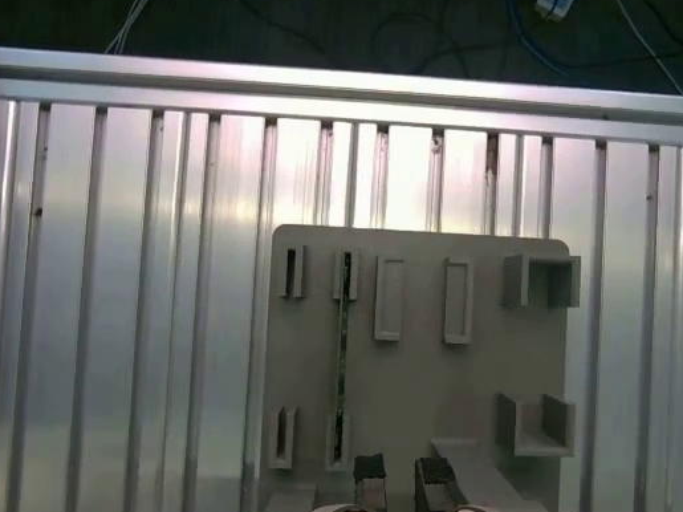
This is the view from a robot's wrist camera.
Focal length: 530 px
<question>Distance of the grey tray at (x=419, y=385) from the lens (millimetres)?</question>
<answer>355 mm</answer>
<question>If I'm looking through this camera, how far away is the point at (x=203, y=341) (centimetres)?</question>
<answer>36.8 cm</answer>
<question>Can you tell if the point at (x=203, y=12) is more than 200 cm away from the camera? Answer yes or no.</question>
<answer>no</answer>
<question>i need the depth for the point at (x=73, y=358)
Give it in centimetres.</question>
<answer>36.7 cm</answer>
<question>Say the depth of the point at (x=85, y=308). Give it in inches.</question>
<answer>14.6 in</answer>
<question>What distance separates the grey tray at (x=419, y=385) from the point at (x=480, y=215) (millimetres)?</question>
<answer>127 mm</answer>
